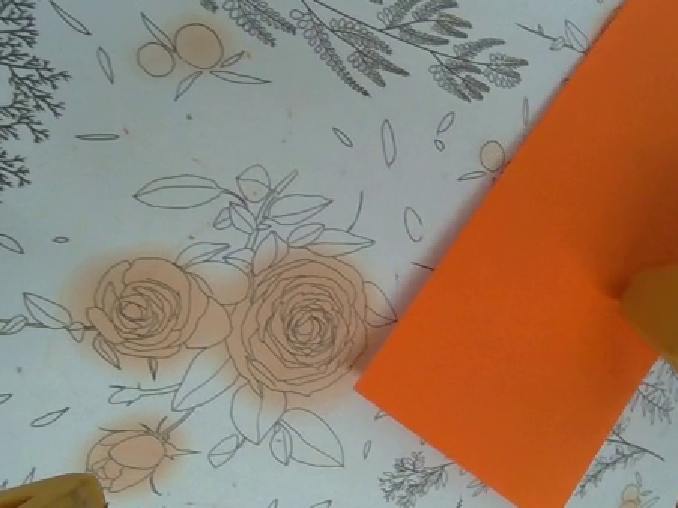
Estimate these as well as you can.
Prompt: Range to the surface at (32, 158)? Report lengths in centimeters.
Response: Roughly 14.2cm

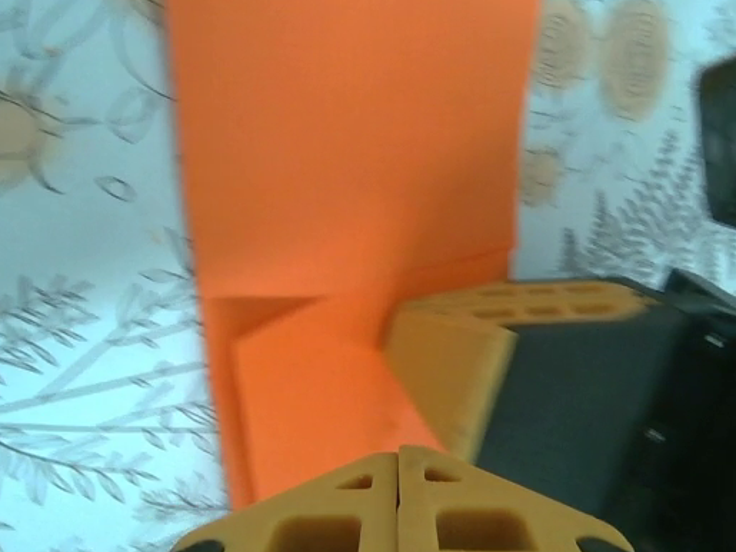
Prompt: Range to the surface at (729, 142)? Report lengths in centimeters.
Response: Roughly 13.2cm

